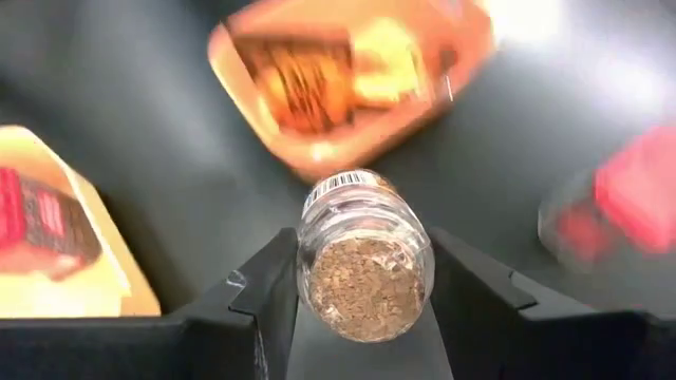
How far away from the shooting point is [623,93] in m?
0.311

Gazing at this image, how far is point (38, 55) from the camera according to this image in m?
0.401

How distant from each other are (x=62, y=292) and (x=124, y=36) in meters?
0.290

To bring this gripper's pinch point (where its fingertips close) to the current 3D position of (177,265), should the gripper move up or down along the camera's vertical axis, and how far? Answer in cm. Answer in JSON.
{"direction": "down", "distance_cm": 4.9}

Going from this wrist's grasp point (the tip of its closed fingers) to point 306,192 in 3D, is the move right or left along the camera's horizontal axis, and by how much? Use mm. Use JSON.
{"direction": "left", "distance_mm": 39}

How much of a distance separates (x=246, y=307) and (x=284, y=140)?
0.642 feet

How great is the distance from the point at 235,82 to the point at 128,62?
0.678 feet

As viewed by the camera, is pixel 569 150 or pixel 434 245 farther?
pixel 569 150

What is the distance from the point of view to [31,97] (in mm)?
378

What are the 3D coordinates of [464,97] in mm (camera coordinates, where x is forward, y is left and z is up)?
(325, -119, 85)

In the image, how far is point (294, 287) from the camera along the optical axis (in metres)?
0.090

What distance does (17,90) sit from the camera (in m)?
0.384

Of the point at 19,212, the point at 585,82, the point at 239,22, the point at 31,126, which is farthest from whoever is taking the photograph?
the point at 31,126

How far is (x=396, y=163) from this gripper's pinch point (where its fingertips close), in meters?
0.206

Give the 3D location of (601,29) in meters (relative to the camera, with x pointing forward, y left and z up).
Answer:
(0.339, -0.263, 0.158)

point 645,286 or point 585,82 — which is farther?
point 585,82

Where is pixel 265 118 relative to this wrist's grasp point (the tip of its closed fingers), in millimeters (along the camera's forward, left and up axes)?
(155, 67, 71)

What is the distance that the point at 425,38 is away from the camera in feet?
1.110

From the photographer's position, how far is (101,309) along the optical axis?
11.03 inches

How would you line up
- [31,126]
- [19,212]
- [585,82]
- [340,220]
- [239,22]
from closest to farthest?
[340,220] < [19,212] < [239,22] < [585,82] < [31,126]

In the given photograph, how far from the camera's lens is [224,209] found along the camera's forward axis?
306 millimetres

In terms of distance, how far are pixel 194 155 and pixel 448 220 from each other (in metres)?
0.241

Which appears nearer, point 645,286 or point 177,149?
point 645,286

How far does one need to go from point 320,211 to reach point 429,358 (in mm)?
200

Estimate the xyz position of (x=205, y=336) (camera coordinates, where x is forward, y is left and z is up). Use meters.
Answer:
(0.040, 0.016, -0.018)

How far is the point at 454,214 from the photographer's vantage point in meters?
0.285

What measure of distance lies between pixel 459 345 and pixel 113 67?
17.66 inches
